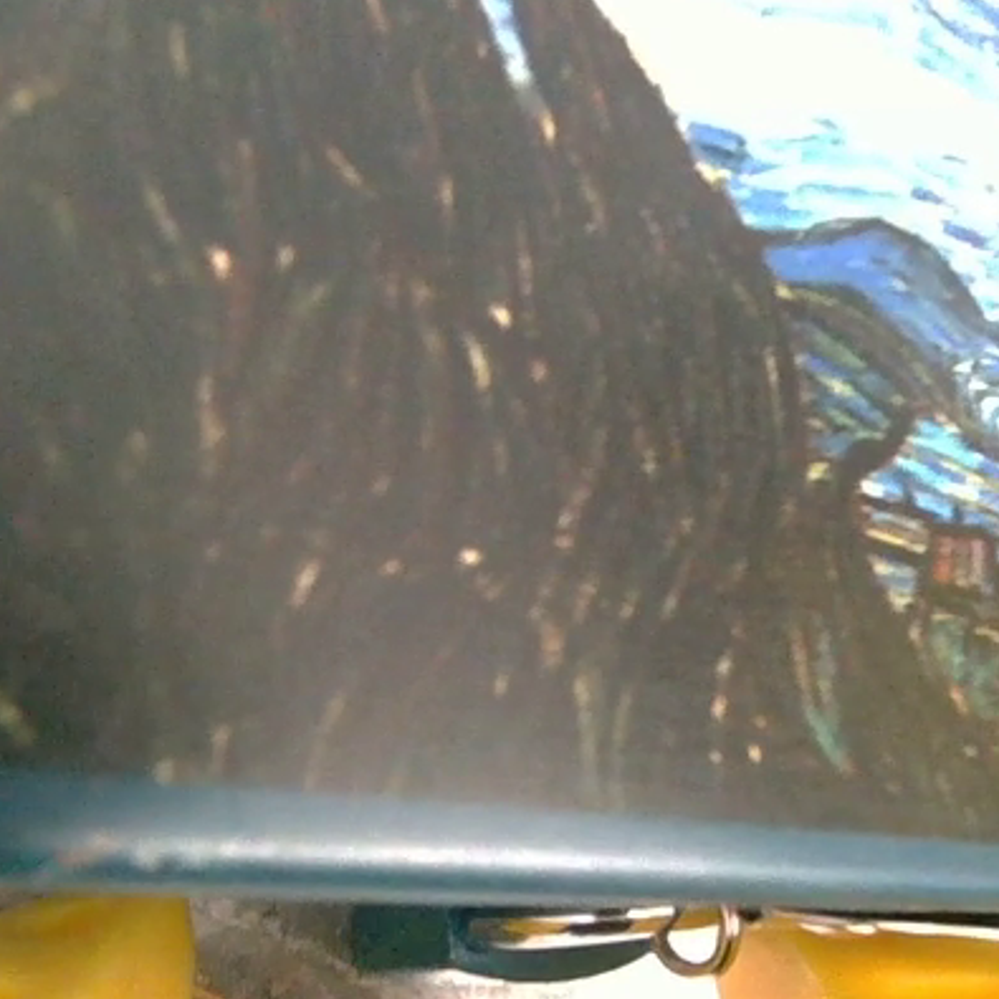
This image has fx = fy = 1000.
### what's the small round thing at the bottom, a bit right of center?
a small metal ring

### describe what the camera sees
A close-up of a painted-style print with a big dark swirling shape on the left and blue hills and sky on the right, bordered below by a smooth edge strip, with a small metal ring under it.

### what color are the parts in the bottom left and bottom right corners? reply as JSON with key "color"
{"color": "yellow"}

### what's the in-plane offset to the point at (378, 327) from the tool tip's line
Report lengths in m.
0.004 to the left, 0.060 up

